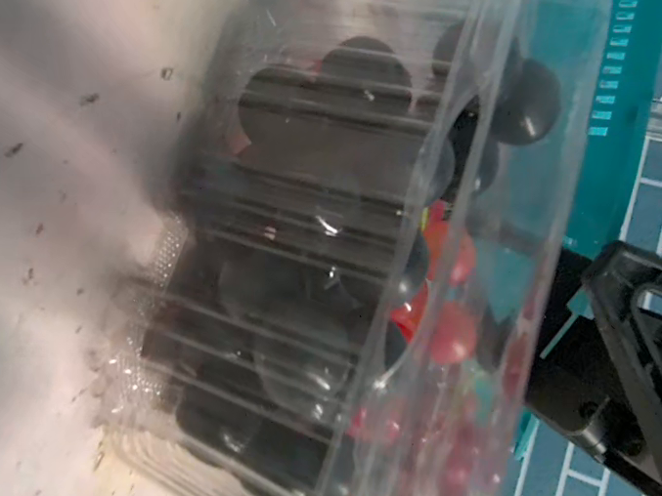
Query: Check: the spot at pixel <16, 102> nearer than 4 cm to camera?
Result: No.
